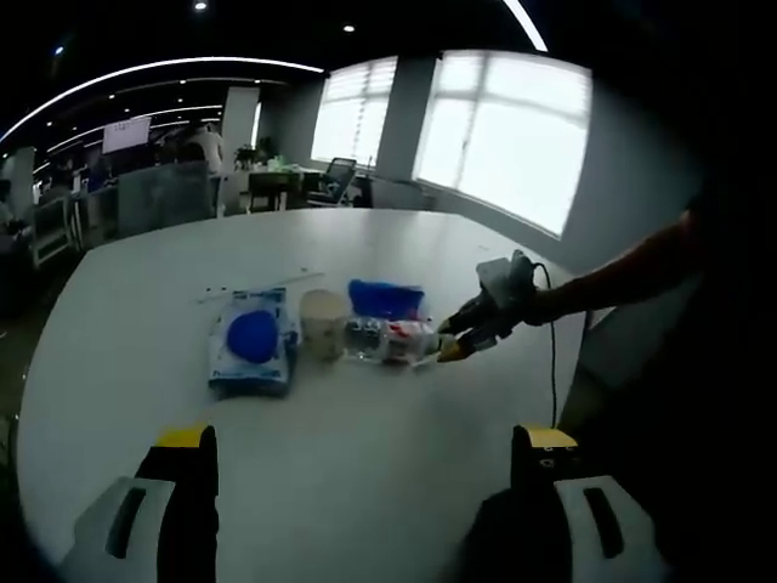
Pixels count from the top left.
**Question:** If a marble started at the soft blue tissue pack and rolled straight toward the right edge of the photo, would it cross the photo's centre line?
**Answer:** yes

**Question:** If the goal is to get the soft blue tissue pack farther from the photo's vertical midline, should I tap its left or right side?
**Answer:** right

